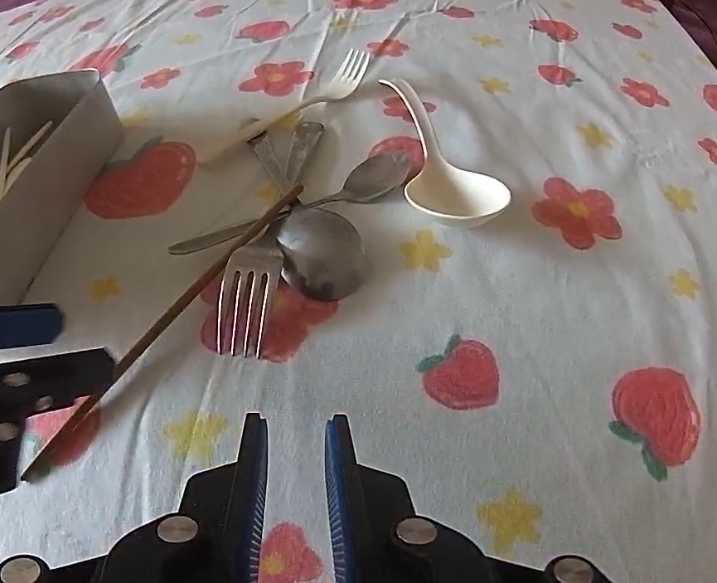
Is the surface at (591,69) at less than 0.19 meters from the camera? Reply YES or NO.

NO.

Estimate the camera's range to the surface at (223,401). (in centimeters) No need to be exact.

Approximately 21 centimeters.

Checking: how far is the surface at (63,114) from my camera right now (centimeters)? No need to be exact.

Approximately 34 centimeters.

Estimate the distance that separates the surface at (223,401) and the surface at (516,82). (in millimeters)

Approximately 315 millimeters.

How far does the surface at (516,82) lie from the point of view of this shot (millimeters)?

Approximately 360 millimeters.

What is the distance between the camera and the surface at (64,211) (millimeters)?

Approximately 281 millimeters.

